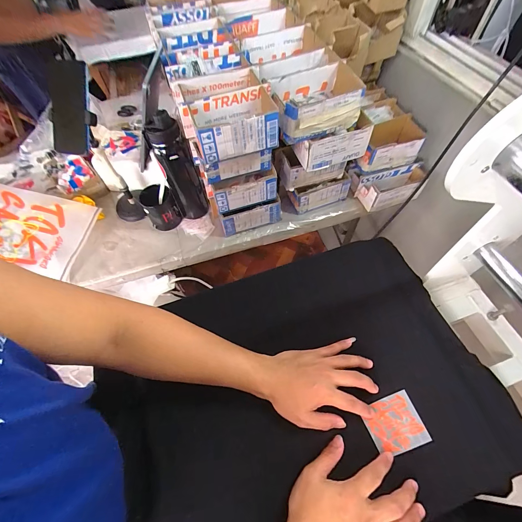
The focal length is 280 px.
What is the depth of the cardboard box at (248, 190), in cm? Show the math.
Endpoints: (214, 200), (277, 181)
True size ≈ 15.5 cm
Size in pixels = √((277 − 214)² + (200 − 181)²) = 66 px
Depth = focal length × true size / size in pixels = 280 × 15.5 / 66 = 65.8 cm
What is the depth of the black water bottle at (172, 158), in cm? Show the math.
Endpoints: (153, 115), (204, 215)
True size ≈ 27.1 cm
Size in pixels = √((204 − 153)² + (215 − 115)²) = 112 px
Depth = focal length × true size / size in pixels = 280 × 27.1 / 112 = 67.8 cm
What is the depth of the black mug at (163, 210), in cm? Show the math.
Endpoints: (150, 185), (172, 229)
True size ≈ 13.0 cm
Size in pixels = √((172 − 150)² + (229 − 185)²) = 49 px
Depth = focal length × true size / size in pixels = 280 × 13.0 / 49 = 74.3 cm
